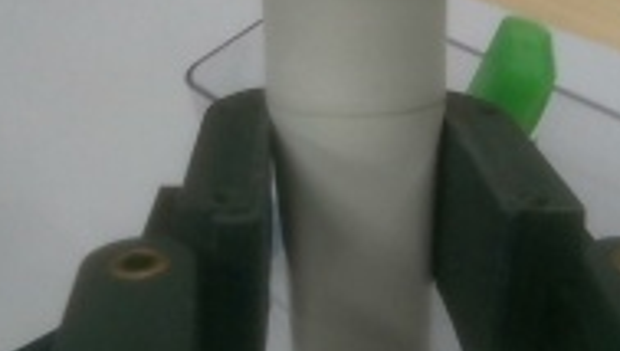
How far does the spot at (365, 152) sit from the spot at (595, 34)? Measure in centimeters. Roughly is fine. 35 centimeters
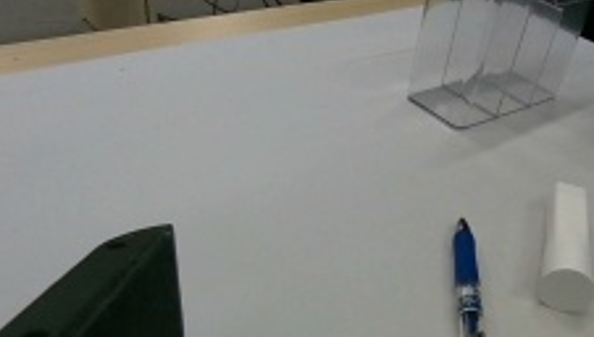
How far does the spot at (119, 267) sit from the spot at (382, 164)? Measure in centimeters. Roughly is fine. 29 centimeters
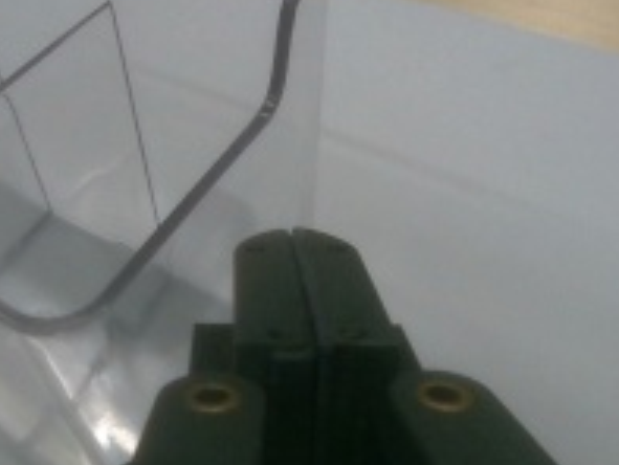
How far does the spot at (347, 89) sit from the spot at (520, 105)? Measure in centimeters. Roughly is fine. 5 centimeters
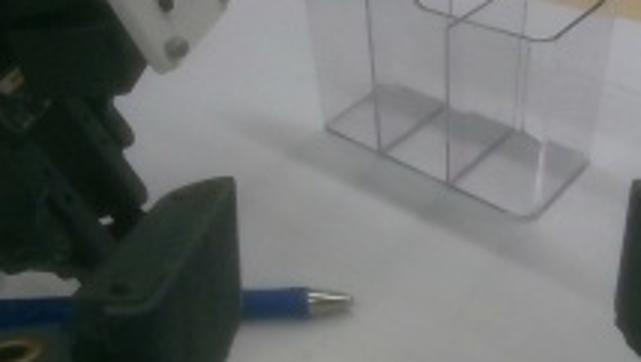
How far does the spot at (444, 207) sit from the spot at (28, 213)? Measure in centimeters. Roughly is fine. 17 centimeters
